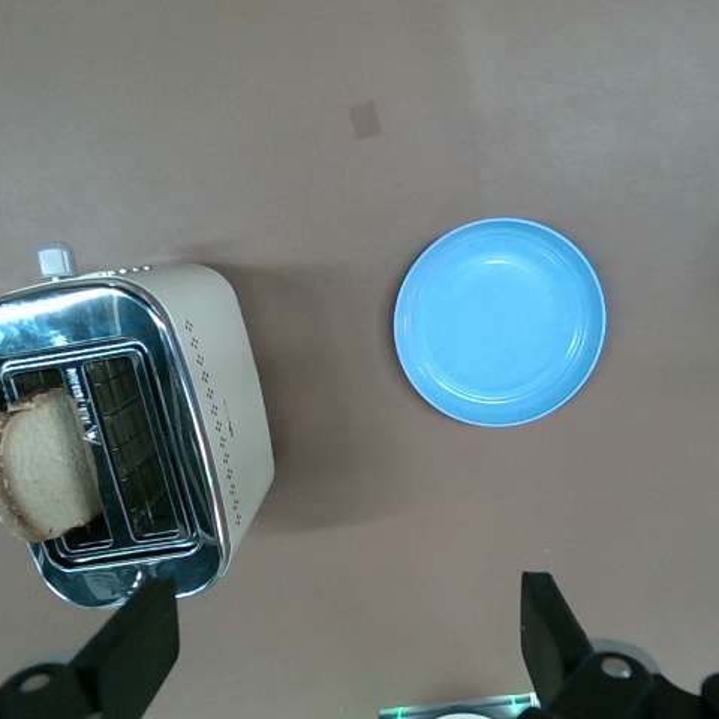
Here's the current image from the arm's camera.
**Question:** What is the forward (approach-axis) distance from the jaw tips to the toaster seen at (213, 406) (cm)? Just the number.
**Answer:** 27.6

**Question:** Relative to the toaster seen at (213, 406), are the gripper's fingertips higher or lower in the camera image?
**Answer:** lower

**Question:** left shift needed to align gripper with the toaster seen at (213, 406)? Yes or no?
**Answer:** yes

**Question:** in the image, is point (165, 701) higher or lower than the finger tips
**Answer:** lower

